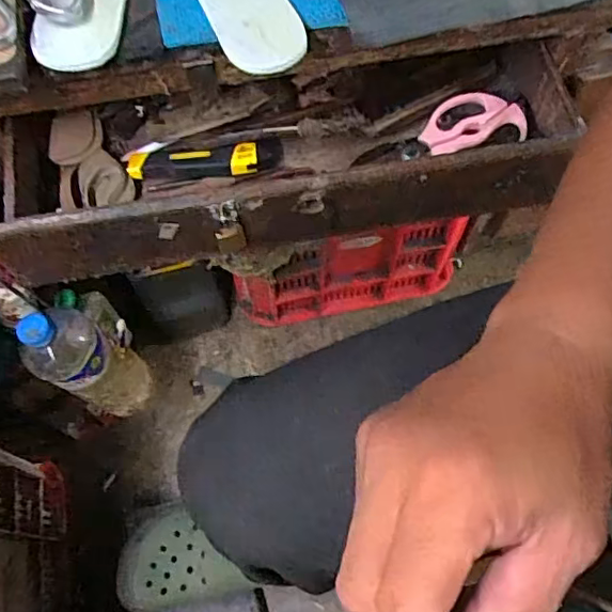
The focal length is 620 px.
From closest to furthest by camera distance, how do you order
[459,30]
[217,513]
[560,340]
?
[560,340] → [217,513] → [459,30]

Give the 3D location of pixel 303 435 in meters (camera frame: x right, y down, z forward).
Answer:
(-0.001, 0.082, 0.399)

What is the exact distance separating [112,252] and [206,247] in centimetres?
8.1

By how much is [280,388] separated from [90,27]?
1.023ft

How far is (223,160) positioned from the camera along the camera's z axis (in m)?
0.601

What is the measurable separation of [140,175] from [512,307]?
1.378 ft

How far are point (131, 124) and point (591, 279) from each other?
49.6 cm

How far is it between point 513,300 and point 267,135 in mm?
384

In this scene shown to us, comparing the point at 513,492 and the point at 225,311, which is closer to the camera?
the point at 513,492

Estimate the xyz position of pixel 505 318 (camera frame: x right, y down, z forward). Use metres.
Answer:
(0.087, 0.006, 0.271)

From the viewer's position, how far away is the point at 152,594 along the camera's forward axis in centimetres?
75.2

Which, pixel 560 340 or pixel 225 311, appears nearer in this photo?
pixel 560 340

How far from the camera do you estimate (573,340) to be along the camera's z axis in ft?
0.812

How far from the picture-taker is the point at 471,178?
54.6 cm

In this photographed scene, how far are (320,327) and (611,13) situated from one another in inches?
23.41

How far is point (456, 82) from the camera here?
0.646 m

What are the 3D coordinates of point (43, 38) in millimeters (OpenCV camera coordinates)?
(-197, -201, 469)

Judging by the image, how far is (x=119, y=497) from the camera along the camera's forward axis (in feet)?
3.001

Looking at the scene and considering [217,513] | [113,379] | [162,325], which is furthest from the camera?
[162,325]

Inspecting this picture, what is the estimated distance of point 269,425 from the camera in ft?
1.343

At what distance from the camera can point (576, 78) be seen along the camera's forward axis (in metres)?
0.644

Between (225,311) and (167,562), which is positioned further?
(225,311)

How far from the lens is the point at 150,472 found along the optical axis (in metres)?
0.941
